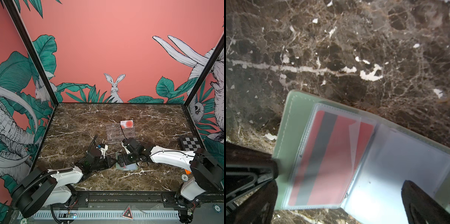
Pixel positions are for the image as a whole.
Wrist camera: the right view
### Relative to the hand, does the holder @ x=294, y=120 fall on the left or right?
Should be left.

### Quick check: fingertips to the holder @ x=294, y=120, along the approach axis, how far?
1.5 cm or so.

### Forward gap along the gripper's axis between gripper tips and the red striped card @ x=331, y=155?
1.8 cm or so.

